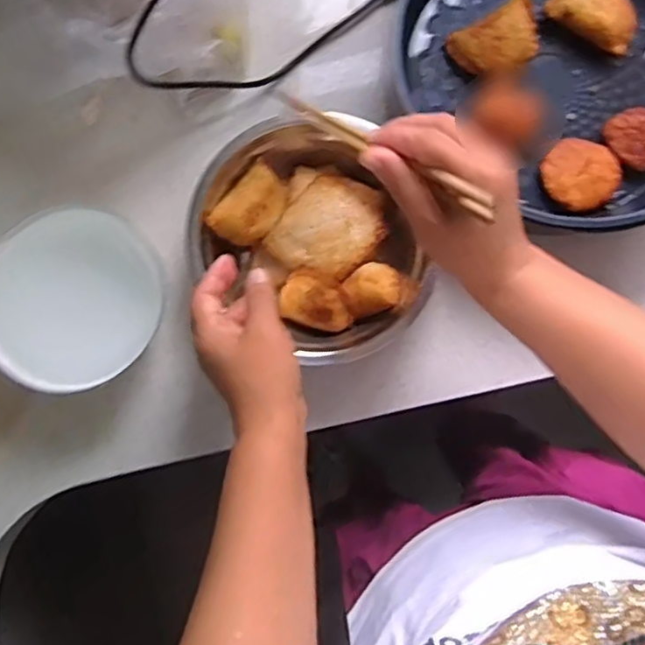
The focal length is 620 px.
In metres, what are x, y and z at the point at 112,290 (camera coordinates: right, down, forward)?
(-0.178, -0.030, 0.510)

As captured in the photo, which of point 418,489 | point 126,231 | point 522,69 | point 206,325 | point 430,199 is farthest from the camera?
point 418,489

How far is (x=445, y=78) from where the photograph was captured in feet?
1.83

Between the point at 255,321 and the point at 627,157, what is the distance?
37.2 centimetres

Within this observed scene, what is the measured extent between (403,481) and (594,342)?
3.230 ft

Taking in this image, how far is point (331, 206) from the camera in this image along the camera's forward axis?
1.814 ft

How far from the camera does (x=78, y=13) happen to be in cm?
48.0

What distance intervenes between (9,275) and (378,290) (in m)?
0.30

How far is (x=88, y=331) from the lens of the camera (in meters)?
0.51

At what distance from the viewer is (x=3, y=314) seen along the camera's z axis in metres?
0.48

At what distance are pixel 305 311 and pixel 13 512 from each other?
316 millimetres

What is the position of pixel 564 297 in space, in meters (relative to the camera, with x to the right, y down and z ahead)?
(0.143, -0.019, 0.381)

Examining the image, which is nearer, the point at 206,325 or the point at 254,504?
the point at 254,504

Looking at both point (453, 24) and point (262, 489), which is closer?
point (262, 489)

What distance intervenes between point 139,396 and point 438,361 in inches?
10.89

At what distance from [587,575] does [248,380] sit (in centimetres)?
21.8

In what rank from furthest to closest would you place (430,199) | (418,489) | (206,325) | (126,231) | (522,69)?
(418,489) > (522,69) > (126,231) > (206,325) > (430,199)

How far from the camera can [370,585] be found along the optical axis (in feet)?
1.56

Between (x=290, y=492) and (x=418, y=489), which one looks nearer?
(x=290, y=492)

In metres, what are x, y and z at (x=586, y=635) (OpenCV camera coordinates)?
(0.104, 0.121, 0.279)

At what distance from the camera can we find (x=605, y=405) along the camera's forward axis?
39.4 centimetres

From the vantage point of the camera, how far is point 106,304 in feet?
1.68

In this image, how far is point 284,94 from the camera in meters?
0.59
